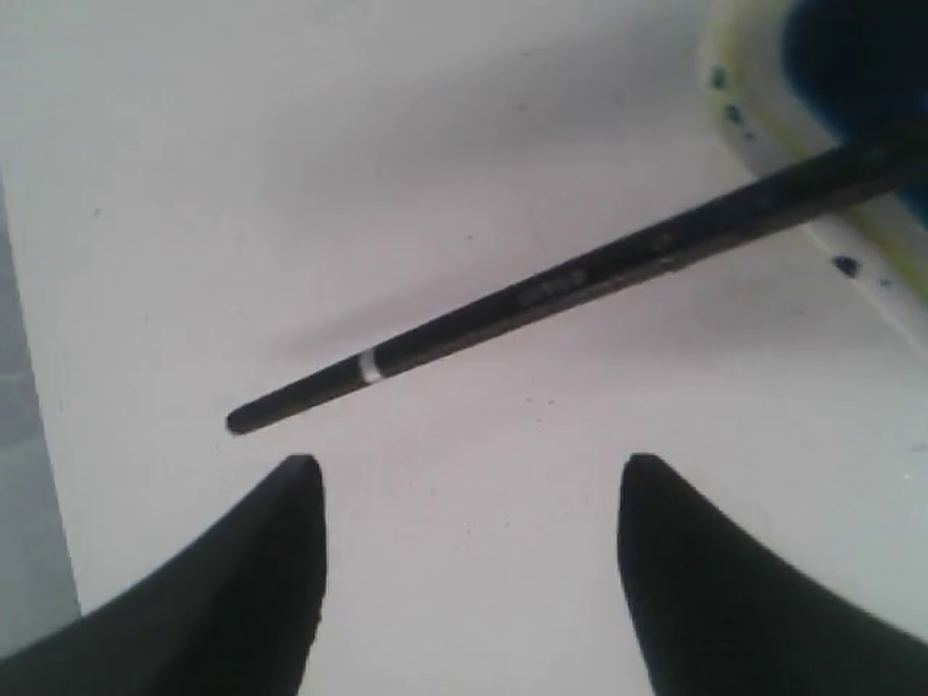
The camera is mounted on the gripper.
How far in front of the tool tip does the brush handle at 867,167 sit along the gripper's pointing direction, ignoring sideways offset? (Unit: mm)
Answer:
Looks like 36 mm.
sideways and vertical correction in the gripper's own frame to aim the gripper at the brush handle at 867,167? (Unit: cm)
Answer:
The gripper should go 7.5 cm right and 5.0 cm up.
